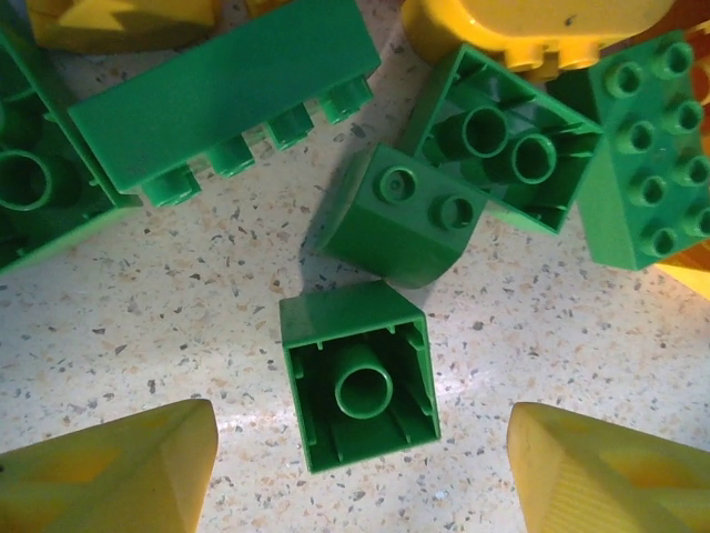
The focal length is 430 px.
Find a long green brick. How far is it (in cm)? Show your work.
Location: (233, 93)
Edges: (103, 165), (369, 37)
Apparent size = √((369 - 103)² + (165 - 37)²) = 295 px
Real size ≈ 6.2 cm
Distance = focal length · real size / apparent size = 430 · 6.2 / 295 = 9.0 cm
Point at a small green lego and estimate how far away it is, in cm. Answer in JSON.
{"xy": [358, 382], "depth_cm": 10.4}
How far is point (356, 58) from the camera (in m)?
0.094
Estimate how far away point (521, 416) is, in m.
0.086
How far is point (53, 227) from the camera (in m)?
0.109
